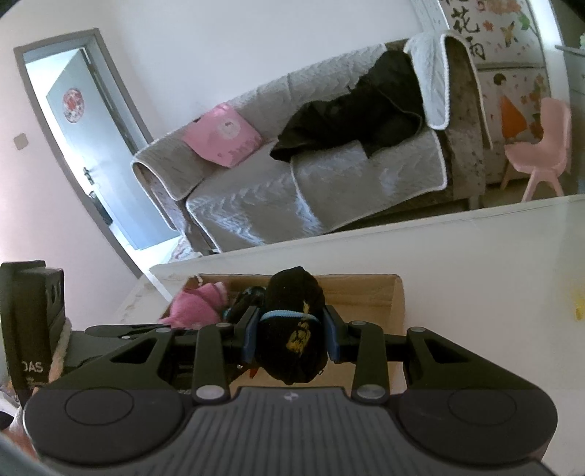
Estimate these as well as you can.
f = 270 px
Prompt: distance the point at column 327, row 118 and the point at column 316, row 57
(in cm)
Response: about 67.6 cm

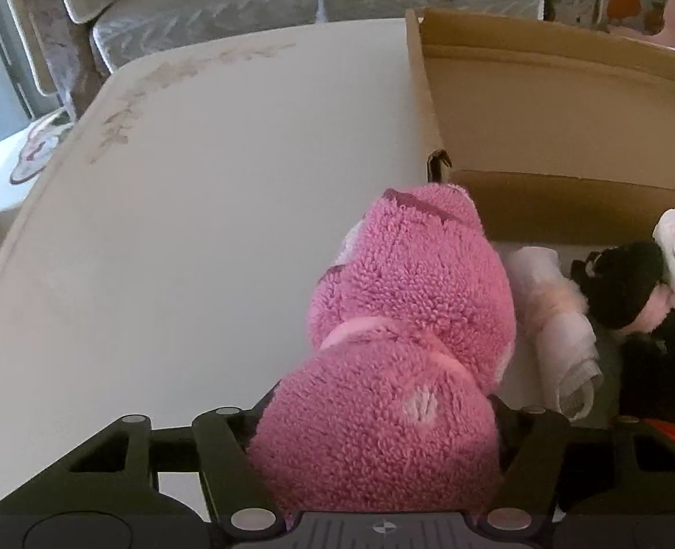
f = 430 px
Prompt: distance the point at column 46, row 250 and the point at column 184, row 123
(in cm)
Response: about 16.3 cm

